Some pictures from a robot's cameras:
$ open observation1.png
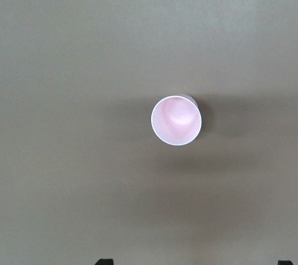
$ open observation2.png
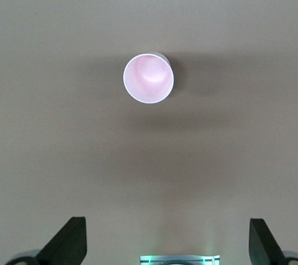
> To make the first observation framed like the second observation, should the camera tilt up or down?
Down
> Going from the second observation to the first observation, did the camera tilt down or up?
Up
